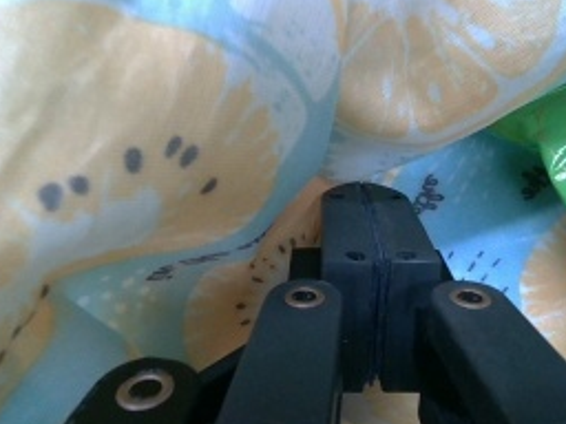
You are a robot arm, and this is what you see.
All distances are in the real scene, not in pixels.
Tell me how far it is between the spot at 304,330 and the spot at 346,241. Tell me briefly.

Looks like 2.2 cm.

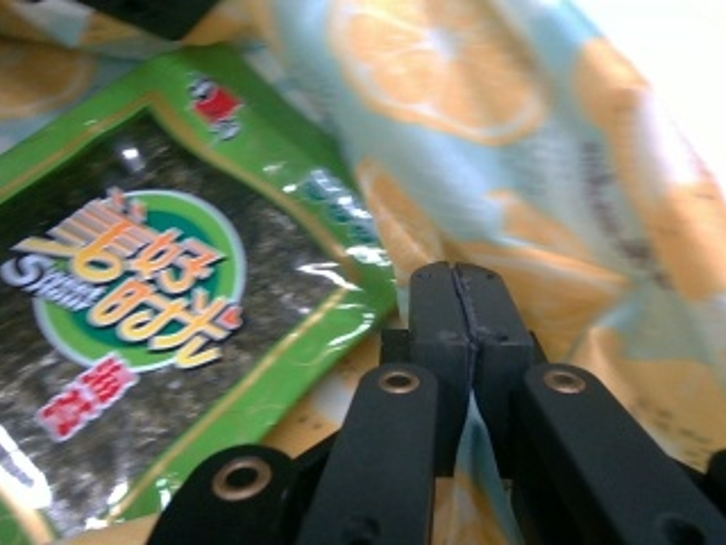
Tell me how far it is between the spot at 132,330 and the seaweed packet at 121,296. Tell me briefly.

Looks like 1.0 cm.

